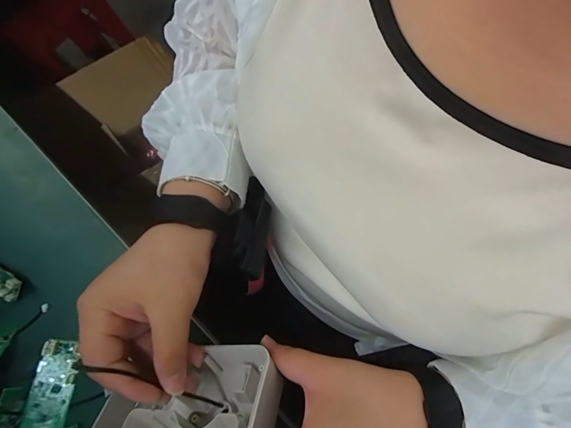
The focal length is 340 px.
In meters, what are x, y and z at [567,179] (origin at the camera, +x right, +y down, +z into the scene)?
(0.121, -0.015, 0.135)

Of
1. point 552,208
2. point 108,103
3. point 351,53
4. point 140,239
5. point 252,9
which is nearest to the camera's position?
point 552,208

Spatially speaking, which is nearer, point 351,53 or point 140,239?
point 351,53

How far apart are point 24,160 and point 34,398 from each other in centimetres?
30.5

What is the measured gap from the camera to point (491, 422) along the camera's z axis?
0.720 ft

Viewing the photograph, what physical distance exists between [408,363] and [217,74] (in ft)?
0.992

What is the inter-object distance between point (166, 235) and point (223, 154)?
87 mm

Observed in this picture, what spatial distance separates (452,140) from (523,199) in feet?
0.142

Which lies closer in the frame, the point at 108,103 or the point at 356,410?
the point at 356,410

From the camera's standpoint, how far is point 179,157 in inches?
11.39

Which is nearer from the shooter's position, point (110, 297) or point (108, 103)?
point (110, 297)

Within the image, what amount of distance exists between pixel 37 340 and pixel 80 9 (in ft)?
3.260

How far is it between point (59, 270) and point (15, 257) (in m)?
0.051

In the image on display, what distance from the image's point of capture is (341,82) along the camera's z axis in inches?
7.55

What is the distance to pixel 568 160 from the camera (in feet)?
0.432

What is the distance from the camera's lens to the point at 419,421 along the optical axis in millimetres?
222

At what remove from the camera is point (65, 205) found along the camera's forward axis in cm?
39.1

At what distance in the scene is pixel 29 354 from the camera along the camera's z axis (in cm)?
33.0

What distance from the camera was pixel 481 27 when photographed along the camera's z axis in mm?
128

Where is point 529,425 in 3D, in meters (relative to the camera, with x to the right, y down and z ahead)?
(0.169, 0.146, 0.220)

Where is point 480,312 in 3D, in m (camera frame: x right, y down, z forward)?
(0.113, 0.057, 0.187)

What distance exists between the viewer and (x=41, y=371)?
0.754 feet

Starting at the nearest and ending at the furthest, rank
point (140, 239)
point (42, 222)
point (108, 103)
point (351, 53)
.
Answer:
point (351, 53), point (140, 239), point (42, 222), point (108, 103)
